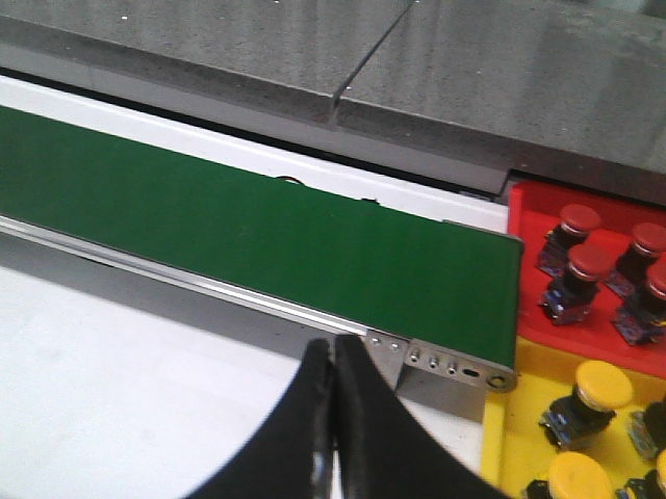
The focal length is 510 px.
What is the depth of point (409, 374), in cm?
44.2
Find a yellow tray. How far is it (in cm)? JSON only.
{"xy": [516, 454], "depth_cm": 39.5}
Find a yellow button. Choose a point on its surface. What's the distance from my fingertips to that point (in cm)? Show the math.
Where the fingertips would meet: pixel (343, 377), depth ≈ 11.7 cm
Yellow button: pixel (605, 385), depth ≈ 35.7 cm
Ahead = object depth - fingertip depth = 35.7 - 11.7 = 24.0 cm
Right of the fingertips ≈ 18.7 cm
Down from the fingertips ≈ 7.0 cm
Straight-line distance = sqrt(ahead^2 + right^2 + down^2) = sqrt(24.0^2 + 18.7^2 + 7.0^2) = 31.2 cm
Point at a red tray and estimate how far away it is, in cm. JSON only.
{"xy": [535, 203], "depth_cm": 62.4}
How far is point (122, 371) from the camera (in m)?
0.424
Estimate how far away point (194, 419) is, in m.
0.398
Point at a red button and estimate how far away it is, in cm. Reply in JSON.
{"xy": [579, 217], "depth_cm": 50.1}
